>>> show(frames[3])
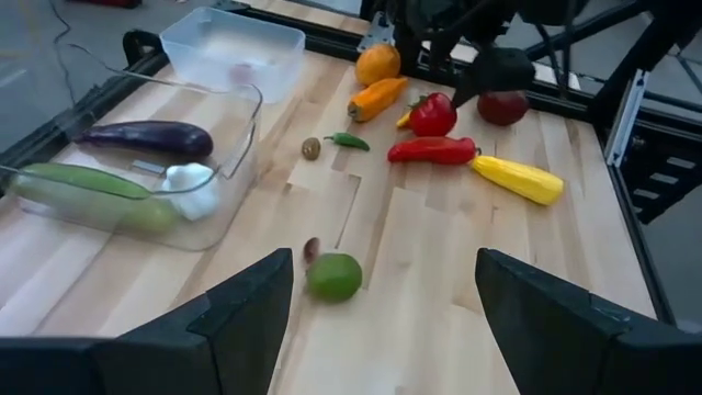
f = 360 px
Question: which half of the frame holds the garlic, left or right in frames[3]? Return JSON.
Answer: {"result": "left"}

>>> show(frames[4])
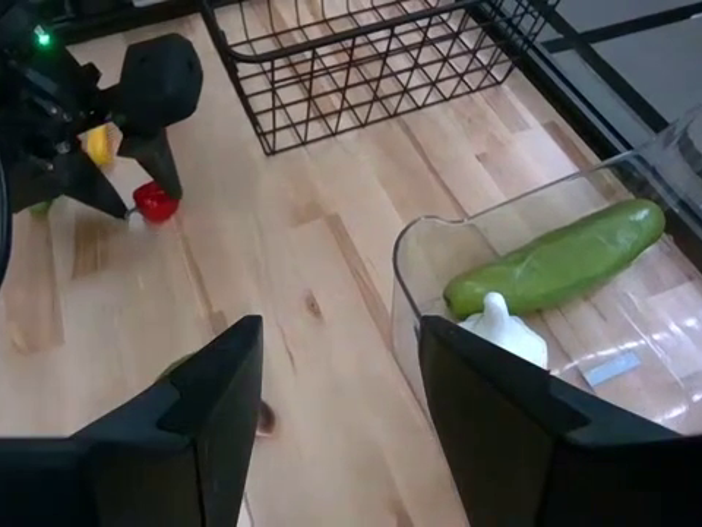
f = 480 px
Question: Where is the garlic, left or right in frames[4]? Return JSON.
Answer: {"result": "right"}

